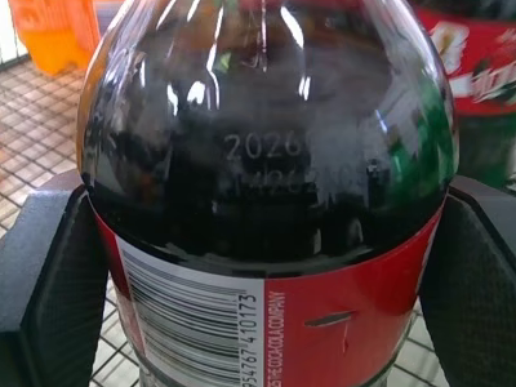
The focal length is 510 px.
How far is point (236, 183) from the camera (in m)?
0.062
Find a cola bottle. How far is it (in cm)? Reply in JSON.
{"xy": [263, 228], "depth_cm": 6.2}
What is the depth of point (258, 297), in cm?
6.5
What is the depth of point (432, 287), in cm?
8.3
